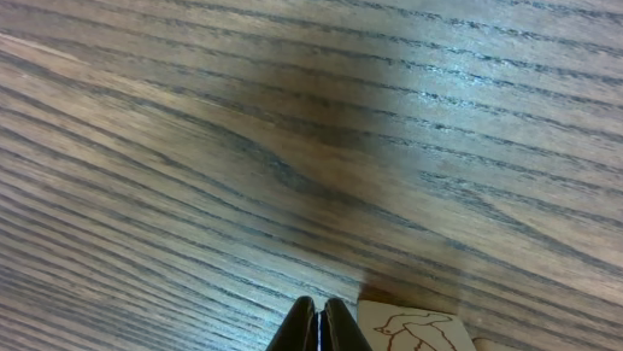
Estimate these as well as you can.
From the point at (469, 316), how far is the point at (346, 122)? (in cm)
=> 6.8
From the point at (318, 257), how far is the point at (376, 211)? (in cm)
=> 2.2
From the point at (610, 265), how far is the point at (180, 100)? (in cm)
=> 13.1
